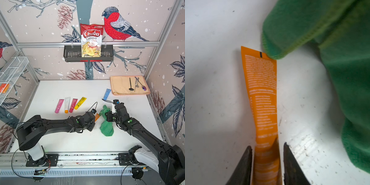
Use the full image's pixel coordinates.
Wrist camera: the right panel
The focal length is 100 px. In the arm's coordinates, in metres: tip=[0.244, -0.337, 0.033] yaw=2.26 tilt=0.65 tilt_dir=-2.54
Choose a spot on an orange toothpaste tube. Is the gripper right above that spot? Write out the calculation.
Orange toothpaste tube: at (263, 95)
Going straight down, the gripper lands at: (266, 149)
Offset right in the image ≈ -0.003 m
Offset up in the image ≈ 0.047 m
Image right, in the arm's axes = (cos(yaw), sin(yaw)) = (cos(2.26), sin(2.26)) = (-0.636, 0.772)
Image up, in the arm's axes = (-sin(yaw), cos(yaw)) = (-0.772, -0.636)
Move = offset right * image right + offset up * image up = -0.003 * (-0.636, 0.772) + 0.047 * (-0.772, -0.636) = (-0.034, -0.032) m
Goal = tip + move = (0.244, -0.337) + (-0.034, -0.032) = (0.210, -0.369) m
Distance to move = sqrt((-0.034)^2 + (-0.032)^2) = 0.047 m
Lined up (within 0.02 m)? 0.047 >= 0.02, so no
